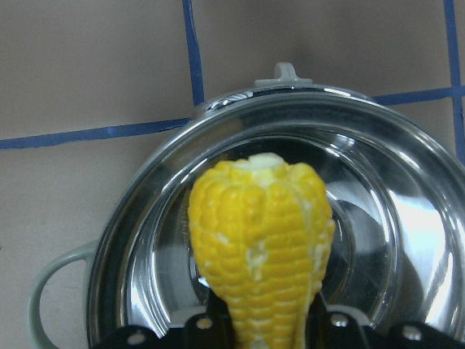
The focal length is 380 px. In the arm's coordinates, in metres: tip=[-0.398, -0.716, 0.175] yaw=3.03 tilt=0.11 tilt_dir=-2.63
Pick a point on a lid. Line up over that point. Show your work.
Lid: at (410, 257)
Where the gripper would land: (259, 290)
Gap right in the picture ~ 0.113 m
Gap up in the picture ~ -0.014 m (measured in the arm's xy plane; from this camera angle, the point appears above the landing spot)
Picture right, in the arm's axes = (cos(yaw), sin(yaw)) = (cos(3.03), sin(3.03)) = (-0.994, 0.111)
Picture up, in the arm's axes = (-sin(yaw), cos(yaw)) = (-0.111, -0.994)
Move = gap right * picture right + gap up * picture up = 0.113 * (-0.994, 0.111) + (-0.014) * (-0.111, -0.994) = (-0.111, 0.026) m
Target = tip + move = (-0.398, -0.716) + (-0.111, 0.026) = (-0.509, -0.690) m
Distance to move = sqrt((-0.111)**2 + 0.026**2) = 0.114 m
Lined up to begin with (within 0.02 m)? 0.114 >= 0.02, so no
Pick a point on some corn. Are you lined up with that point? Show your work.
Corn: at (262, 226)
Where the gripper would land: (259, 290)
Gap right in the picture ~ -0.005 m
Gap up in the picture ~ 0.036 m
Picture right, in the arm's axes = (cos(yaw), sin(yaw)) = (cos(3.03), sin(3.03)) = (-0.994, 0.111)
Picture up, in the arm's axes = (-sin(yaw), cos(yaw)) = (-0.111, -0.994)
Move = gap right * picture right + gap up * picture up = -0.005 * (-0.994, 0.111) + 0.036 * (-0.111, -0.994) = (0.001, -0.036) m
Target = tip + move = (-0.398, -0.716) + (0.001, -0.036) = (-0.397, -0.752) m
Distance to move = sqrt(0.001**2 + (-0.036)**2) = 0.036 m
Lined up (within 0.02 m)? 0.036 >= 0.02, so no
